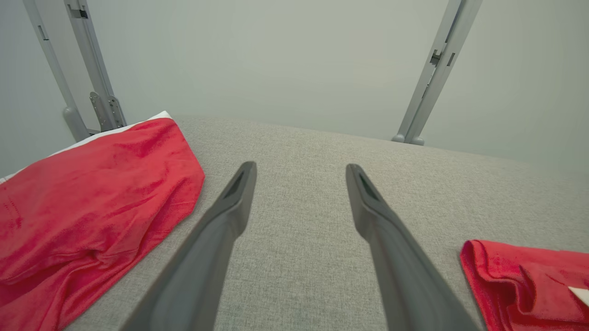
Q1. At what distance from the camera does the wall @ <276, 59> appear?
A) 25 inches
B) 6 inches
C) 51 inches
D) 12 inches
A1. A) 25 inches

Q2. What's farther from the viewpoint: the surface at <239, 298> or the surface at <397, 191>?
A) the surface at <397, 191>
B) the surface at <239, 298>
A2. A) the surface at <397, 191>

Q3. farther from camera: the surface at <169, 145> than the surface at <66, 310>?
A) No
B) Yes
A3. B) Yes

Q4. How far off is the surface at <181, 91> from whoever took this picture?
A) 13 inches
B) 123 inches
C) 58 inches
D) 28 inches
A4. D) 28 inches

